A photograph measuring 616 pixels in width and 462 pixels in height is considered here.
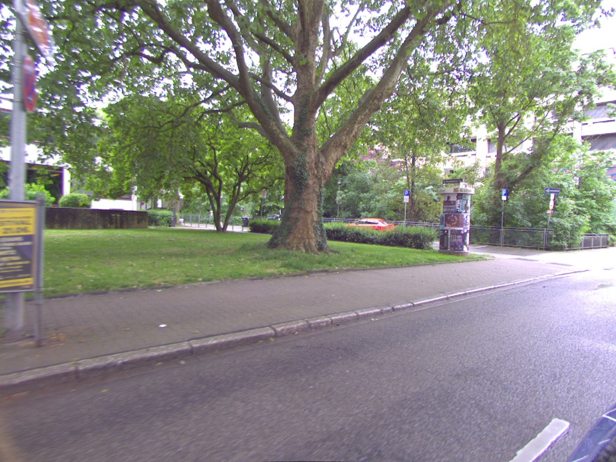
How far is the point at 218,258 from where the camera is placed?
1037 cm

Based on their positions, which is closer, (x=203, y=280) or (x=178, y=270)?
(x=203, y=280)

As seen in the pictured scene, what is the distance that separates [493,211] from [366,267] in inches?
700

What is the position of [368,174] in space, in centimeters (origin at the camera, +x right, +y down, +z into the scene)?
(565, -507, 3572)

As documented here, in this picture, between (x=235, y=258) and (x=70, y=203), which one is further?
(x=70, y=203)

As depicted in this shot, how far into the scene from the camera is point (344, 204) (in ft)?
120

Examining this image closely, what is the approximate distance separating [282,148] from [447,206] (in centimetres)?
825

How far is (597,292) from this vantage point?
9095 mm

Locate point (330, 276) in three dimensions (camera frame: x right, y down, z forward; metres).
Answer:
(0.55, 1.07, 9.35)

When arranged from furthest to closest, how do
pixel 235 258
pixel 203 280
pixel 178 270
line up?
1. pixel 235 258
2. pixel 178 270
3. pixel 203 280

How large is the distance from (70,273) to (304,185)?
21.6ft

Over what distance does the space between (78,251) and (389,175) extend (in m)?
23.1

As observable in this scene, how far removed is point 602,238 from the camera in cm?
2647

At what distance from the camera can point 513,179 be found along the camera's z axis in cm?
2470

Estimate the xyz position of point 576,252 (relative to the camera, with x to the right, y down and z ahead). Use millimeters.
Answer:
(14627, 1133, 20830)

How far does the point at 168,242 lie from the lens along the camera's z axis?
49.6 ft

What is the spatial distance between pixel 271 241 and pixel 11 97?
824 centimetres

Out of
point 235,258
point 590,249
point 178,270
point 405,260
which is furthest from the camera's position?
point 590,249

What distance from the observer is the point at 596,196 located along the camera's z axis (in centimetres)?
2971

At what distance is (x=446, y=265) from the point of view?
41.6ft

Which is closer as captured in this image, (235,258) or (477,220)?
(235,258)

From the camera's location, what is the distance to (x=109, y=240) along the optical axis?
14671 millimetres

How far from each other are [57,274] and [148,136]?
1043 cm
